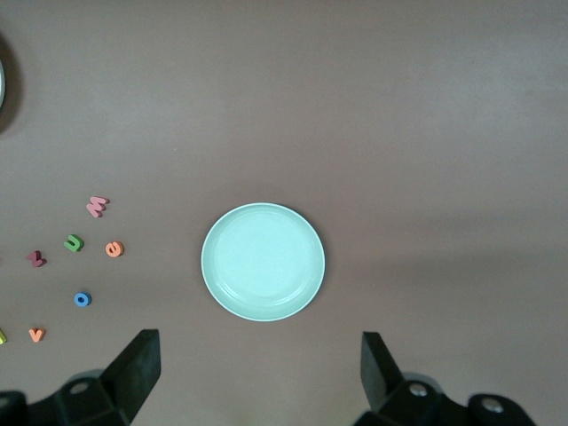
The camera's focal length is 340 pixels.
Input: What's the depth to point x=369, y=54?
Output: The depth is 50.8 centimetres.
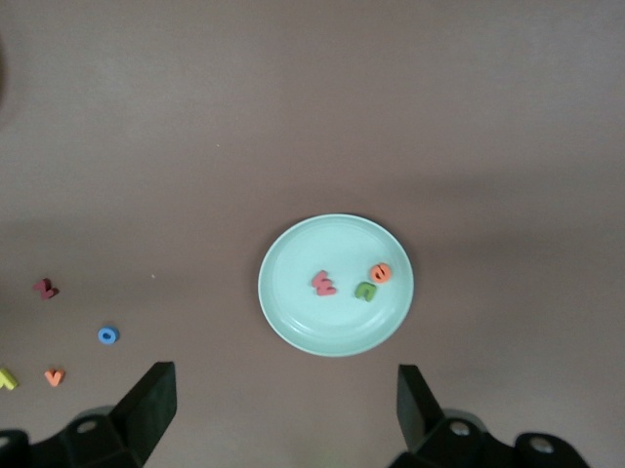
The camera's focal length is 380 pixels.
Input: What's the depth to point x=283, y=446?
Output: The depth is 59.1 centimetres.
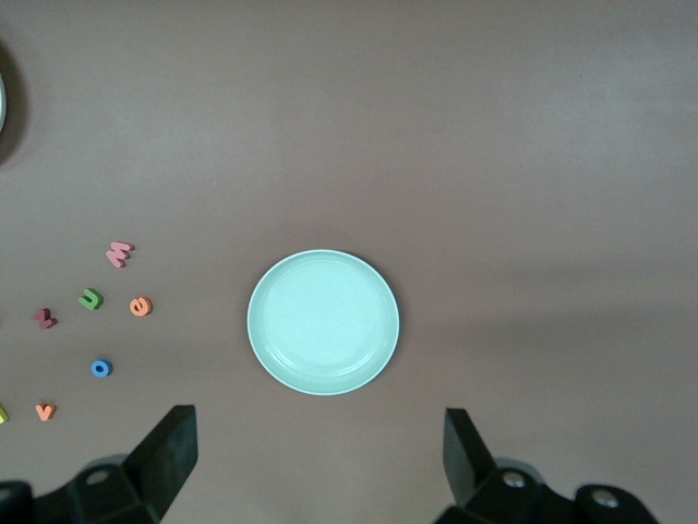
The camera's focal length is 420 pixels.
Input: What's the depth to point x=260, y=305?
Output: The depth is 55.7 centimetres.
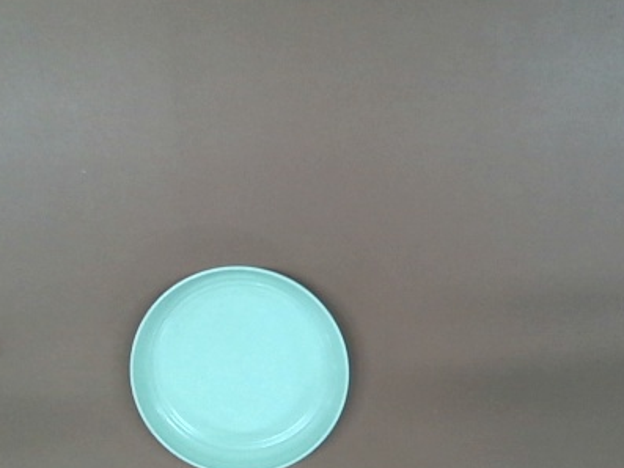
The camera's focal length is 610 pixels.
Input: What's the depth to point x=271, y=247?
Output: The depth is 55.2 centimetres.
